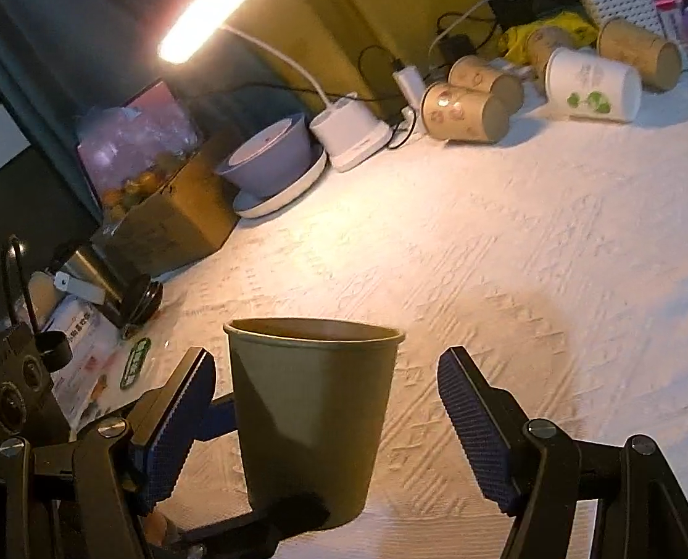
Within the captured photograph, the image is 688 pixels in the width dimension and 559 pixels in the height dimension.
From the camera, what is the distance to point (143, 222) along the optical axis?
546mm

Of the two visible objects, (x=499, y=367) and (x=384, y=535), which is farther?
(x=499, y=367)

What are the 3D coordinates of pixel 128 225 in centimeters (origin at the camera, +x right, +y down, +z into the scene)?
(-35.5, -8.4, 55.1)

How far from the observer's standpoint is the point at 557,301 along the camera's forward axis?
8.21 inches

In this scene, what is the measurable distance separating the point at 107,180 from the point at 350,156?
44.9 centimetres

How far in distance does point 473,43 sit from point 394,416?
504 millimetres

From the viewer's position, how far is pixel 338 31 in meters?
0.474

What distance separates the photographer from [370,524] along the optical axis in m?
0.174

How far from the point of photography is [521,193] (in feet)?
0.969

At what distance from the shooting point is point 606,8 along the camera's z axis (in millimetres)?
295

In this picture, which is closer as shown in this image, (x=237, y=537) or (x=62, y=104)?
(x=237, y=537)

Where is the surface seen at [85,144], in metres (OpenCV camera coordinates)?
(-0.503, -0.254, 0.581)

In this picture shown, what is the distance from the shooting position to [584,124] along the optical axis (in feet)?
0.990

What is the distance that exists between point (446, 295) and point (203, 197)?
0.442 m

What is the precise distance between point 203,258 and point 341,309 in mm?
351

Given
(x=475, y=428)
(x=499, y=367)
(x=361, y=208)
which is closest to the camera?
(x=475, y=428)

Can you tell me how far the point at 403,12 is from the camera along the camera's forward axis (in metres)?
0.443

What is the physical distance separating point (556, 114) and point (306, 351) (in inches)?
15.31

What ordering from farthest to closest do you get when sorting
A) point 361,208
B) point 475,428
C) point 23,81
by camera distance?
point 23,81 → point 361,208 → point 475,428

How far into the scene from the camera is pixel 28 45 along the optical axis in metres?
0.482

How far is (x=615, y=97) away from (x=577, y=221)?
0.443 ft

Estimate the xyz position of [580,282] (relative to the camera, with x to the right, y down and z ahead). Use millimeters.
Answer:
(148, 5, 205)

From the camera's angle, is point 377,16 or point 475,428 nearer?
point 475,428
